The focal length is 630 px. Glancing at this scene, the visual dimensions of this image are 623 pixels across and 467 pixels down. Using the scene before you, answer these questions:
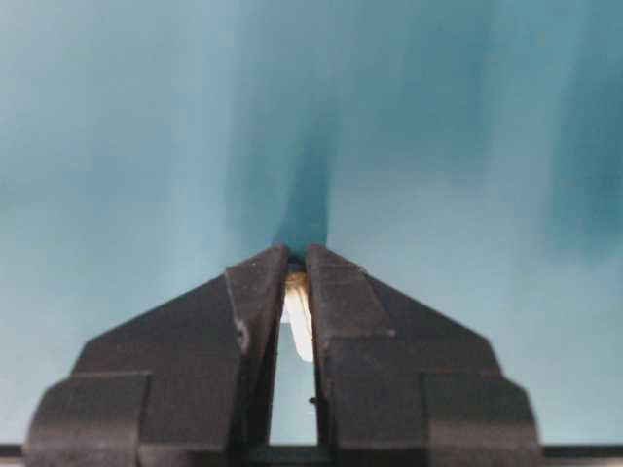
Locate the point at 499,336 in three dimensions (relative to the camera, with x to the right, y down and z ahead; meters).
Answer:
(0.059, 0.029, 0.195)

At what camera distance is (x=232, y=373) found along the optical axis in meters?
0.09

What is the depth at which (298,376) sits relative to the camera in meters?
0.19

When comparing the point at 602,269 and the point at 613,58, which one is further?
the point at 602,269

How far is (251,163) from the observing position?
6.75 inches

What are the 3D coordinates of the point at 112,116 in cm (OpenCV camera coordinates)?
(-5.1, -3.3, 16.4)

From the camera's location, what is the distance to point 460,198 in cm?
17.9

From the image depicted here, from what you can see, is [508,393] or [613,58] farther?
[613,58]

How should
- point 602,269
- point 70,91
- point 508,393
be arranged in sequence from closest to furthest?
point 508,393, point 70,91, point 602,269

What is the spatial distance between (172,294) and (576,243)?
4.69 inches

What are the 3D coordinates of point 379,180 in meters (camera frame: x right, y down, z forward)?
(0.020, -0.017, 0.176)

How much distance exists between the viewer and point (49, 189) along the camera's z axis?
0.555 feet

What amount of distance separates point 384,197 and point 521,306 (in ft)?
0.18

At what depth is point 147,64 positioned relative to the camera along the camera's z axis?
16.1cm

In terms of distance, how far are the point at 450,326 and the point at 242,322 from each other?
1.30 inches

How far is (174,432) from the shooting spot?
77 millimetres

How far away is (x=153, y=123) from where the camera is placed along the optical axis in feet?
0.54

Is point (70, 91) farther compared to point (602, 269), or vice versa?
point (602, 269)

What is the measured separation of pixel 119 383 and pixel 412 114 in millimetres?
116

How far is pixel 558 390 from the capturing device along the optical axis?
0.663ft

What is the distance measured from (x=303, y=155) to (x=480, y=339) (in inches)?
3.64

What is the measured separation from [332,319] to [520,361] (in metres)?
0.12

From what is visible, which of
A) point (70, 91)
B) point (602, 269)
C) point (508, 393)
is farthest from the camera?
point (602, 269)
